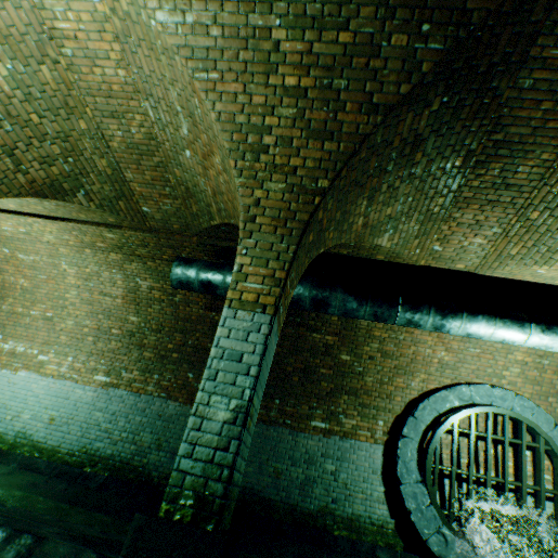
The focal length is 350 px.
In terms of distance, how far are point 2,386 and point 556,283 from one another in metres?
11.3

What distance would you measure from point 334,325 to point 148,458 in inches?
184

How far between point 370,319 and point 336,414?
2583 millimetres

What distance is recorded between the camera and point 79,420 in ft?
24.3

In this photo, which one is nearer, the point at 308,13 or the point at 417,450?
the point at 308,13

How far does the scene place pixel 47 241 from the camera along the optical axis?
25.5 ft

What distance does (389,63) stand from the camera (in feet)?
10.6

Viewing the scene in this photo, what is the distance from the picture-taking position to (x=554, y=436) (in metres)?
6.44

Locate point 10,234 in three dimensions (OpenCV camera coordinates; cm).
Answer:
(-603, -98, 790)

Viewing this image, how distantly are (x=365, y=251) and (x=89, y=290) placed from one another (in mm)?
6599

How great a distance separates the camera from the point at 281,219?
11.3 ft

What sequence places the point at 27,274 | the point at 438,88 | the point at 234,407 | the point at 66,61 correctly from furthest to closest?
the point at 27,274 > the point at 66,61 > the point at 438,88 > the point at 234,407

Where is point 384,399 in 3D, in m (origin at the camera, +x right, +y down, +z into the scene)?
(2.23, 2.56, 7.23)

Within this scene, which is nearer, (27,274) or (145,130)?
(145,130)

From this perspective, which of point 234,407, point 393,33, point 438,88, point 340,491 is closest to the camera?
point 234,407

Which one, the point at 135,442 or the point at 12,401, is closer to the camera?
the point at 135,442

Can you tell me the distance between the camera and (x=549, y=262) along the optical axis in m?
4.89

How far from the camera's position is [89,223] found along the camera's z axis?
6.95 metres

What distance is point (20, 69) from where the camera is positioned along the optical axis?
434 cm

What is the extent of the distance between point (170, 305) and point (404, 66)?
21.6ft

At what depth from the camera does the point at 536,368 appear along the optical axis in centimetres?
683

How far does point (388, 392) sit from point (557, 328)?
3.25m

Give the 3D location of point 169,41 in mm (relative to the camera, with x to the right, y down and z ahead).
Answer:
(-1087, -2350, 3555)
